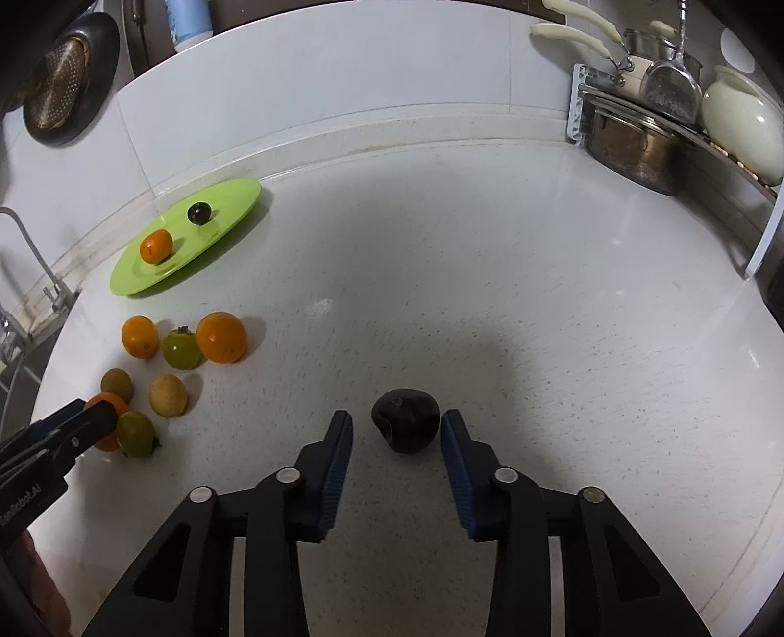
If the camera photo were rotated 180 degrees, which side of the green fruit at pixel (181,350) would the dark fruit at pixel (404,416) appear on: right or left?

left

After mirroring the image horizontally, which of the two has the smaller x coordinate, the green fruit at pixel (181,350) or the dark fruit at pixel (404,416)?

the dark fruit

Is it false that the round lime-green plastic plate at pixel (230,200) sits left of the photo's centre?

no

